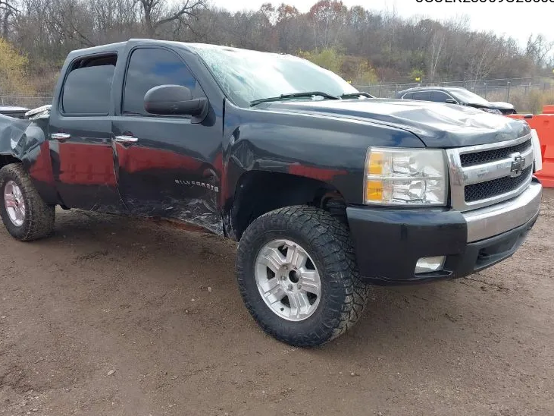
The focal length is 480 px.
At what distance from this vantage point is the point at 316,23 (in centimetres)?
7768

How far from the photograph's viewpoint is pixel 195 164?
346 centimetres

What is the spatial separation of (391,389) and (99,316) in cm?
214

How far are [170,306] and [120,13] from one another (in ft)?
201

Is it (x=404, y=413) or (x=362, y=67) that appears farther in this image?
(x=362, y=67)

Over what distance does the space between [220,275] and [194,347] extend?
126 cm

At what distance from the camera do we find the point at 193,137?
3443 millimetres

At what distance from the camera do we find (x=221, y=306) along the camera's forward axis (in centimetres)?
371

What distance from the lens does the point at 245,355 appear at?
9.85ft

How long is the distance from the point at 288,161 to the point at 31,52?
55754 mm

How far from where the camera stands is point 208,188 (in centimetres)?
345

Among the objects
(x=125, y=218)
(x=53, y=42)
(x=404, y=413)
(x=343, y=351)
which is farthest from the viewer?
(x=53, y=42)

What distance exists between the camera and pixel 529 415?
247 cm

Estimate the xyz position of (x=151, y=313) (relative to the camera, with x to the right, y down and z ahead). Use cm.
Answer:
(-95, 79, 360)

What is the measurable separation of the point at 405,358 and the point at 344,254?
80cm

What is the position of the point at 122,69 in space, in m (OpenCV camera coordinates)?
(-1.31, -1.17, 4.05)

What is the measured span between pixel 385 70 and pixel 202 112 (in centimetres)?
7168

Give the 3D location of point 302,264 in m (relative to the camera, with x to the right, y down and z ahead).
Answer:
(0.16, 0.35, 3.01)

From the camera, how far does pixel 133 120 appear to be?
3.85m

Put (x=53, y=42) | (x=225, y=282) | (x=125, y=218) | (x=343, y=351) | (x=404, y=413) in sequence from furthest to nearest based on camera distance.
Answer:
(x=53, y=42) > (x=125, y=218) > (x=225, y=282) > (x=343, y=351) > (x=404, y=413)

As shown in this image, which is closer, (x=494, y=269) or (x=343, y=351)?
(x=343, y=351)

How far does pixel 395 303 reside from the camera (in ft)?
12.3

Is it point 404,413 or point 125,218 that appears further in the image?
point 125,218
